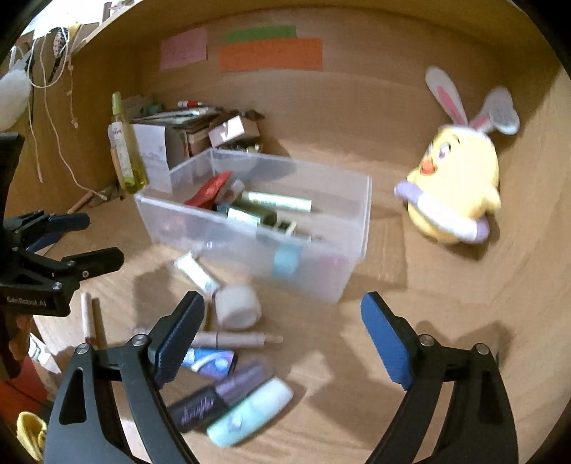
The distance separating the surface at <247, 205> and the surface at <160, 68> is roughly 0.46 metres.
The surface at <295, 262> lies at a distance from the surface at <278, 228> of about 0.08 metres.
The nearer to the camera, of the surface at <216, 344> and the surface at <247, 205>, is the surface at <216, 344>.
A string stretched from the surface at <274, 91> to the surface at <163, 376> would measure 0.43 metres.
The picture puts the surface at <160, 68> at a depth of 0.36 metres.
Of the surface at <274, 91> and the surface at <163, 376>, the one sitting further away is the surface at <274, 91>.
